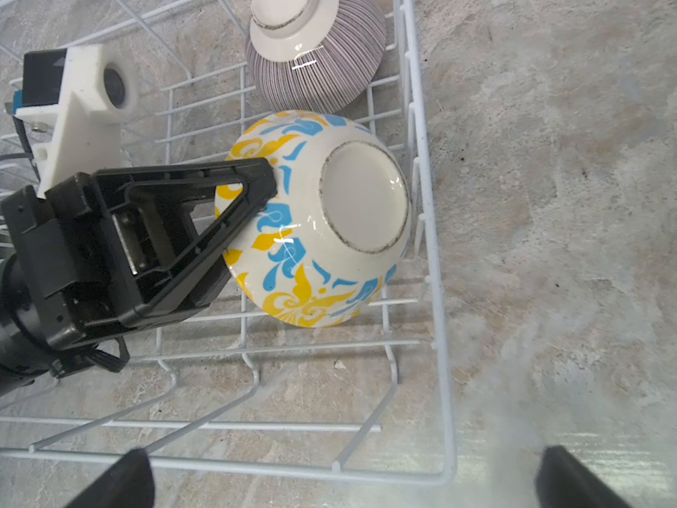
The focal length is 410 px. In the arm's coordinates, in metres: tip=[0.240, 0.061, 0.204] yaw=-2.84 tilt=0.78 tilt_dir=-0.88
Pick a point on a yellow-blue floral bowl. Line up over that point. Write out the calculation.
Yellow-blue floral bowl: pixel (318, 228)
Where the gripper would land: (443, 389)
Gap right in the picture ≈ -0.041 m
Gap up in the picture ≈ 0.079 m
Picture right, in the arm's axes = (cos(yaw), sin(yaw)) = (cos(-2.84), sin(-2.84)) = (-0.955, -0.297)
Picture up, in the arm's axes = (-sin(yaw), cos(yaw)) = (0.297, -0.955)
Move = gap right × picture right + gap up × picture up = -0.041 × (-0.955, -0.297) + 0.079 × (0.297, -0.955) = (0.063, -0.063) m
Target = tip + move = (0.240, 0.061) + (0.063, -0.063) = (0.303, -0.002) m
Length of the move = √(0.063² + (-0.063)²) = 0.089 m
Already lined up (within 0.02 m)? 0.089 ≥ 0.02, so no
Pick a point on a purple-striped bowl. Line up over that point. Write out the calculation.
Purple-striped bowl: pixel (324, 51)
Where the gripper would land: (443, 389)
Gap right in the picture ≈ -0.057 m
Gap up in the picture ≈ 0.207 m
Picture right, in the arm's axes = (cos(yaw), sin(yaw)) = (cos(-2.84), sin(-2.84)) = (-0.955, -0.297)
Picture up, in the arm's axes = (-sin(yaw), cos(yaw)) = (0.297, -0.955)
Move = gap right × picture right + gap up × picture up = -0.057 × (-0.955, -0.297) + 0.207 × (0.297, -0.955) = (0.116, -0.181) m
Target = tip + move = (0.240, 0.061) + (0.116, -0.181) = (0.356, -0.120) m
Length of the move = √(0.116² + (-0.181)²) = 0.215 m
Already lined up (within 0.02 m)? 0.215 ≥ 0.02, so no
